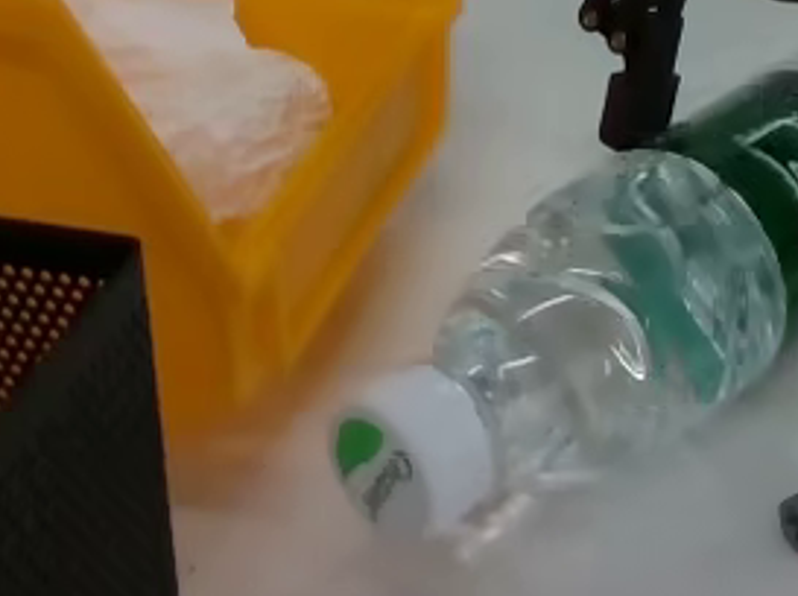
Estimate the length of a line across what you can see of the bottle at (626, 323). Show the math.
Physical size ≈ 5.7 cm
Opposite edges: (552, 194), (687, 430)
Size in pixels = √((687 − 552)² + (430 − 194)²) = 272 px
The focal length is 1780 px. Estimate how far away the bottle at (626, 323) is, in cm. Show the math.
Distance = focal length × physical size ÷ size in pixels = 1780 × 5.7 ÷ 272 = 37.3 cm
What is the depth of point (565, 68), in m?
0.569
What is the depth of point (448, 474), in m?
0.327
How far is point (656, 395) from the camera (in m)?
0.360
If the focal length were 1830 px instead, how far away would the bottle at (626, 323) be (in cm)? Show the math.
Distance = focal length × physical size ÷ size in pixels = 1830 × 5.7 ÷ 272 = 38.3 cm
